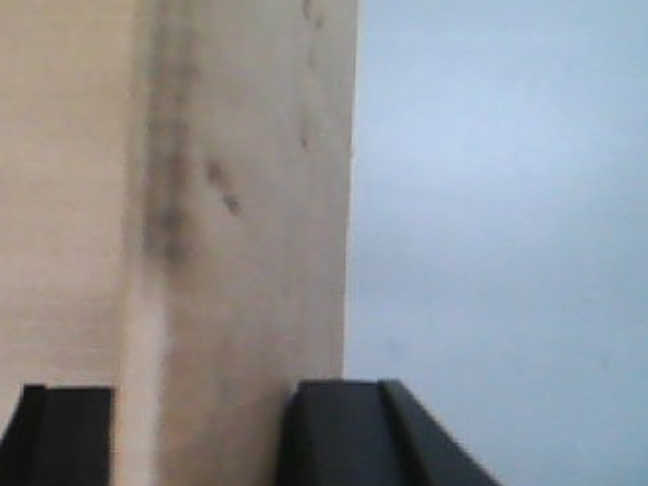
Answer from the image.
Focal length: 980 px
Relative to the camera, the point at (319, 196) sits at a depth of 14.6 centimetres.
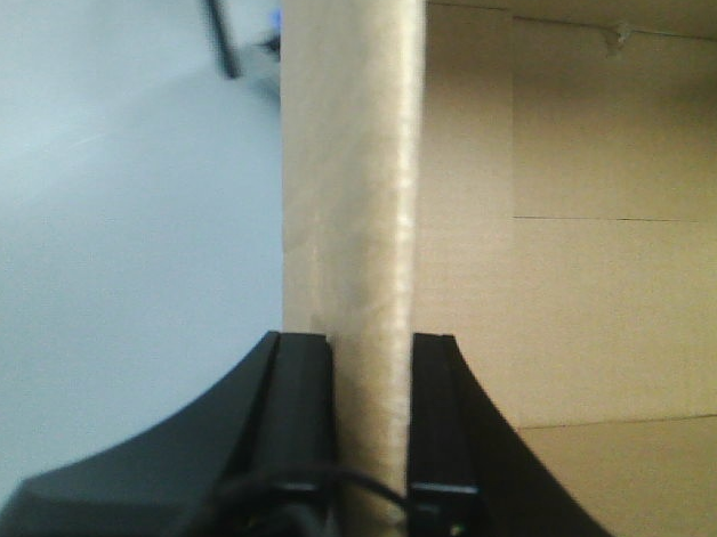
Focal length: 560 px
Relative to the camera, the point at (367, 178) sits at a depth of 10.0 centimetres.
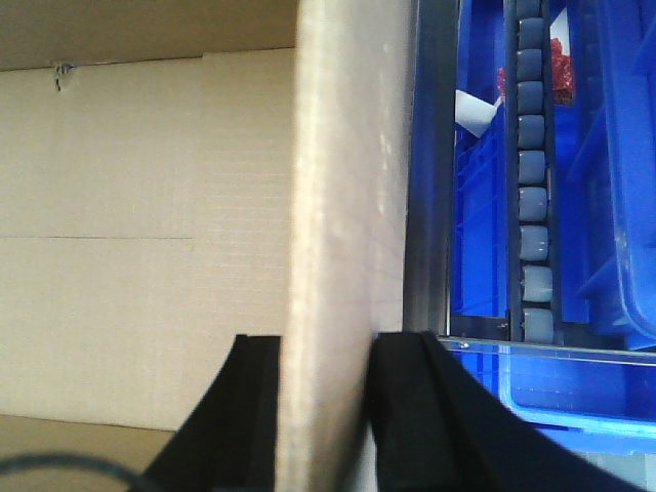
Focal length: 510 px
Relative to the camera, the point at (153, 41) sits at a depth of 33.5 centimetres.
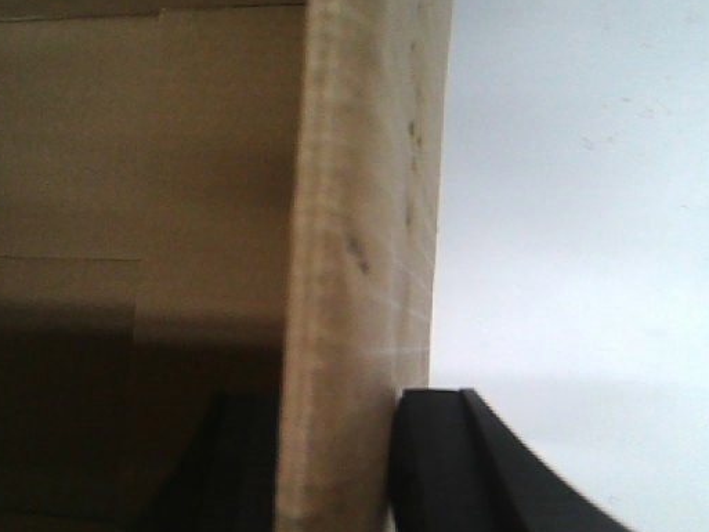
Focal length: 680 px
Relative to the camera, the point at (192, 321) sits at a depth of 34.2 centimetres.
